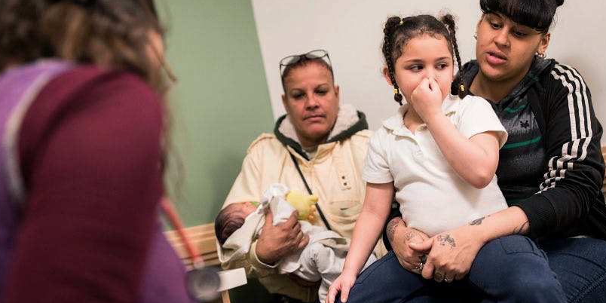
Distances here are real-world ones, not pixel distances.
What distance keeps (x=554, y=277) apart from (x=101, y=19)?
945mm

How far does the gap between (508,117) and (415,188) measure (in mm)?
385

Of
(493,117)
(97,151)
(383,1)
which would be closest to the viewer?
(97,151)

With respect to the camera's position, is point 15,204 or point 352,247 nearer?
point 15,204

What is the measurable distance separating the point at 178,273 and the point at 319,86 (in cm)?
145

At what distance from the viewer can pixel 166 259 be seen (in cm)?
58

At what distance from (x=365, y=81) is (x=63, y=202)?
1892mm

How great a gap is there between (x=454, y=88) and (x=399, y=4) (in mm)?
763

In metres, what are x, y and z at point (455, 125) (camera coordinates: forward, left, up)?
(1.36, -0.38, 0.06)

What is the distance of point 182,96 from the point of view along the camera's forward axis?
6.96 feet

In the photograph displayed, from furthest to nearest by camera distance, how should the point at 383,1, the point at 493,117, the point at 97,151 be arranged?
the point at 383,1
the point at 493,117
the point at 97,151

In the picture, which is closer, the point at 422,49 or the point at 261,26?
the point at 422,49

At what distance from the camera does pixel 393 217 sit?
4.92 ft

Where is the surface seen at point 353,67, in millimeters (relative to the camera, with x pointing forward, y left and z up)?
(2300, -212, 348)

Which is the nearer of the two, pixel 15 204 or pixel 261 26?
pixel 15 204

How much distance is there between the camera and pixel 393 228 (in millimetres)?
1419

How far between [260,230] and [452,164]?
740 millimetres

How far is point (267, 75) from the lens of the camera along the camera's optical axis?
8.41ft

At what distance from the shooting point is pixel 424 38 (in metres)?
1.39

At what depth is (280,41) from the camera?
8.24 feet

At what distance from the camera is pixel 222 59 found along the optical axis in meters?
2.34

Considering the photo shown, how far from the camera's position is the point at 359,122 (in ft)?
6.55

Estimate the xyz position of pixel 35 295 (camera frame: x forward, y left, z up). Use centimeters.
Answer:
(45, 21, -12)
